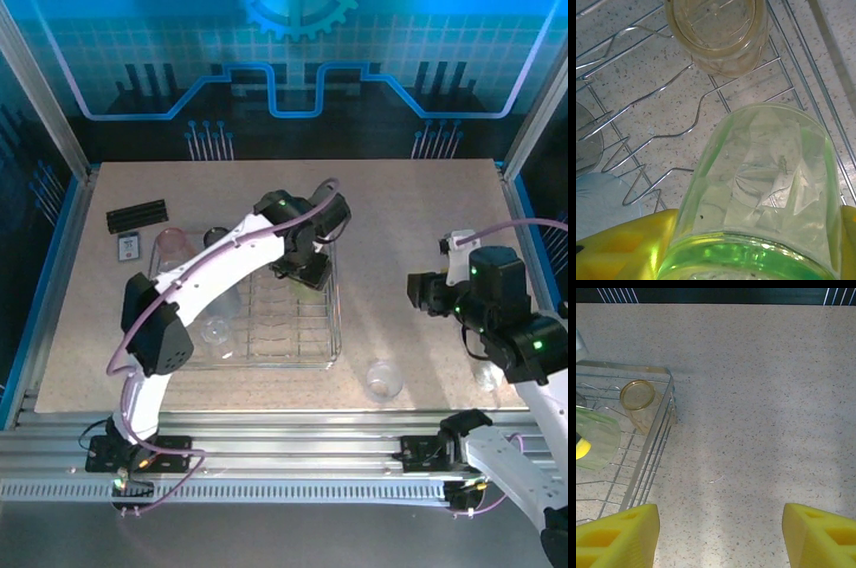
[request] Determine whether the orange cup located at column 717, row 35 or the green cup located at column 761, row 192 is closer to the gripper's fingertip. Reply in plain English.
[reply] closer: the green cup
